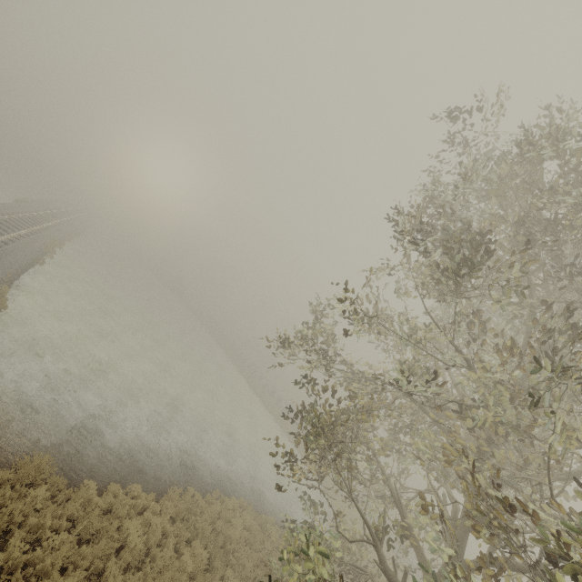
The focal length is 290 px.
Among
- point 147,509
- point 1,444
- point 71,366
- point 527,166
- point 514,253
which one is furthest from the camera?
point 71,366

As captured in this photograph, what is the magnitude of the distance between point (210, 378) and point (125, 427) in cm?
1737

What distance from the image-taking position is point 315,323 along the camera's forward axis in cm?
1189

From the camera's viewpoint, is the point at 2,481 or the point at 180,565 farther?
the point at 180,565

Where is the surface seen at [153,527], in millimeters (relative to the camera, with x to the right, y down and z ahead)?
(-4339, 7460, 9164)

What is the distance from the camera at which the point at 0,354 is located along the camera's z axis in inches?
468

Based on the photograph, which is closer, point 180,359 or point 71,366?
point 71,366

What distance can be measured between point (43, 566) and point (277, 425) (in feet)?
90.5

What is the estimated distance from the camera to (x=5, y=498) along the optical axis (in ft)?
23.6

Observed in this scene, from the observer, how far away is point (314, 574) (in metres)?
5.32

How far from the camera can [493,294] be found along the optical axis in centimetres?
502

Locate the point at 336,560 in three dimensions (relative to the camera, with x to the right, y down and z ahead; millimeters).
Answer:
(1594, 9360, 10102)

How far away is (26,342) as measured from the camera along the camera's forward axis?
45.6 ft

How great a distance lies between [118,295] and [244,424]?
20.9 meters

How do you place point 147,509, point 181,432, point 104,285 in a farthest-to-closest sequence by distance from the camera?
point 104,285, point 181,432, point 147,509

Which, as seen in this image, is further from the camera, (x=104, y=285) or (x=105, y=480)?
(x=104, y=285)

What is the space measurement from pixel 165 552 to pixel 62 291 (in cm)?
2141

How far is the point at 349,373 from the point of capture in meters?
10.9

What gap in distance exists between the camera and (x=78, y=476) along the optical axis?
939cm

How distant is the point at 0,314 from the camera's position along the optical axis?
14.0 m

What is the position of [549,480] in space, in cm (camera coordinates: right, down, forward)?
(397, 291, 447)
